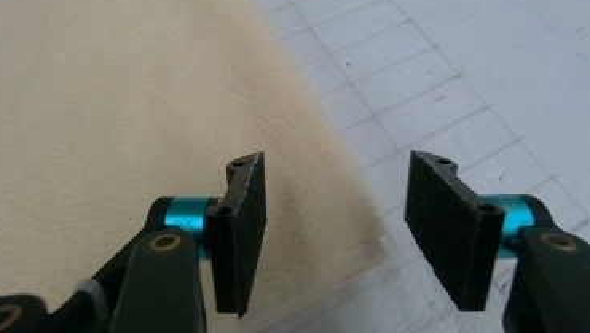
I want the depth gap: how far behind point (501, 241) is point (47, 145)? Reply in plain English.
Answer: The range offset of point (47, 145) beyond point (501, 241) is 0.072 metres.
What's the camera's distance to the cloth @ (109, 110)? Reply in plain English.
Answer: The cloth @ (109, 110) has a depth from the camera of 0.153 metres.
Looking at this photo, is point (404, 187) or point (461, 58) farther from where the picture was taken? Reply in plain English.
Answer: For point (404, 187) versus point (461, 58), the deeper object is point (461, 58).
Let me know whether point (83, 126) is farther from the camera than 0.07 metres.
Answer: Yes
